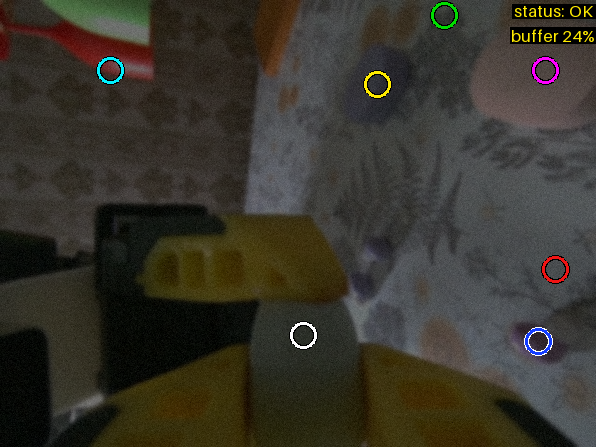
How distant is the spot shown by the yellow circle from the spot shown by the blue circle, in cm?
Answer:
18.2
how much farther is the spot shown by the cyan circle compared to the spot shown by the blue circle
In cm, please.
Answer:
30.6
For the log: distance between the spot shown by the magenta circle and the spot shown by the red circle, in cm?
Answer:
8.6
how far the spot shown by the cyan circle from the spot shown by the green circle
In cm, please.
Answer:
41.4
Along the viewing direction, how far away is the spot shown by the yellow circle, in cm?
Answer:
25.0
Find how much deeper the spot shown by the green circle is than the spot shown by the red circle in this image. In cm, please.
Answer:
6.5
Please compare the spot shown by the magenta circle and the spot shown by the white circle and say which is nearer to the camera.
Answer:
spot shown by the white circle
